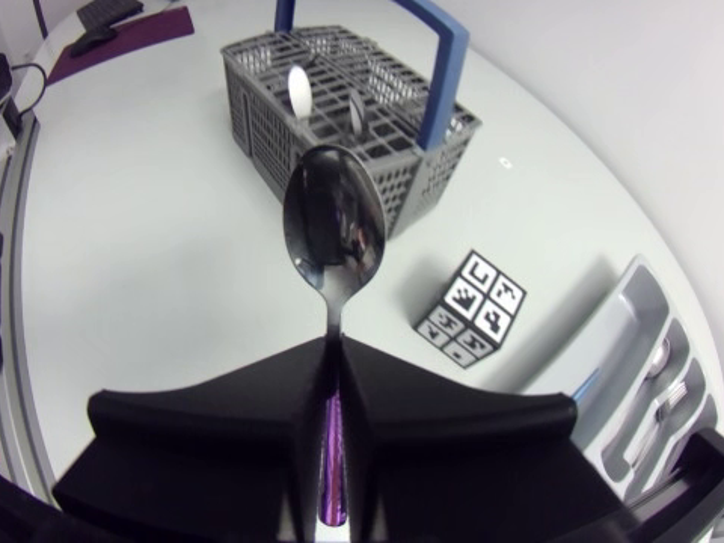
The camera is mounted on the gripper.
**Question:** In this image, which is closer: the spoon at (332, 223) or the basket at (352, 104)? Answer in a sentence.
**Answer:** That's the spoon.

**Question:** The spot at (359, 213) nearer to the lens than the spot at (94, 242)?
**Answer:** yes

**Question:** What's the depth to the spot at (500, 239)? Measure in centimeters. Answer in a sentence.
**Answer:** I'd say 36.0 centimetres.

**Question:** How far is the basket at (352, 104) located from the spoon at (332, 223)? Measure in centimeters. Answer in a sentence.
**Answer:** That's roughly 15.6 centimetres.

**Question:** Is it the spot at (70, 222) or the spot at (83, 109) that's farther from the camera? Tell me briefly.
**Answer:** the spot at (83, 109)

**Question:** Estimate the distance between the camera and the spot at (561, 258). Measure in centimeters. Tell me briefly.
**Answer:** 36.5 centimetres from the camera.

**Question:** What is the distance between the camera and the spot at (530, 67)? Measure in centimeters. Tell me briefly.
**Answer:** Estimated at 55.5 centimetres.

